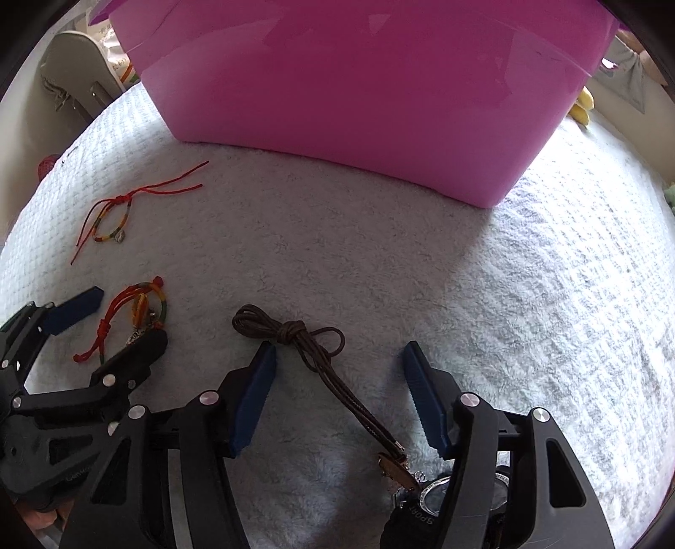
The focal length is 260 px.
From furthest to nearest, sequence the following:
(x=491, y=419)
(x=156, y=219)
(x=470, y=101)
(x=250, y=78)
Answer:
1. (x=156, y=219)
2. (x=250, y=78)
3. (x=470, y=101)
4. (x=491, y=419)

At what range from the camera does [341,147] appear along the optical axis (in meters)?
0.15

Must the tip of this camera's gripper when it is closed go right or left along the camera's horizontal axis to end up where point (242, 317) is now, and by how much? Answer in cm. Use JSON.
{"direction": "left", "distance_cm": 4.6}

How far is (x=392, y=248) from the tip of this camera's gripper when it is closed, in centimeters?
6.5

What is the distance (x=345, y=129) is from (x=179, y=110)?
146 millimetres

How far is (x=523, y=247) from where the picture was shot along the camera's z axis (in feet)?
0.45

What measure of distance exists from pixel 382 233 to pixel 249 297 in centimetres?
7.8

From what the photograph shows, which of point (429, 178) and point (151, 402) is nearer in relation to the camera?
point (151, 402)

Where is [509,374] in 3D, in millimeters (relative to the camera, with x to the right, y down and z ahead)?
(86, 43, 105)

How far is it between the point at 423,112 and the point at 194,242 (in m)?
0.15

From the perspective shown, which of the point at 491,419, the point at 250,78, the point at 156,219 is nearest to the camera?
the point at 491,419

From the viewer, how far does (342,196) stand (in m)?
0.15

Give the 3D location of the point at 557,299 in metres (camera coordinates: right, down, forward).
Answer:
(0.139, 0.007, 0.122)

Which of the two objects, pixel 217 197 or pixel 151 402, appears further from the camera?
pixel 217 197

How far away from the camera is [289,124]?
139mm

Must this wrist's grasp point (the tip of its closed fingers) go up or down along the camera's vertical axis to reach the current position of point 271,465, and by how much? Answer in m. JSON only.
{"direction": "down", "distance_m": 0.040}

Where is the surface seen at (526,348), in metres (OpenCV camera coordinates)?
(0.101, 0.032, 0.110)

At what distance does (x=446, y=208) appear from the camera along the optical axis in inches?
5.87

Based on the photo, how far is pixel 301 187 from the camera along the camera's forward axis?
155 mm

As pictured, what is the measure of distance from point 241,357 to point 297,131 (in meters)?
0.14

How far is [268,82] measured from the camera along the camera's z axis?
11.0cm

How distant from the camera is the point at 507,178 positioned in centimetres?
11.7

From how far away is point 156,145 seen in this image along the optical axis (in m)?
0.19

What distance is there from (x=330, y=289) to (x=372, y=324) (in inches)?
1.05

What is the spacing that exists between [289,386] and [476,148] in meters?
0.15

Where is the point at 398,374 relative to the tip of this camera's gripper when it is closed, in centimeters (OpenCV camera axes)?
(2.5, 0.1, -2.1)
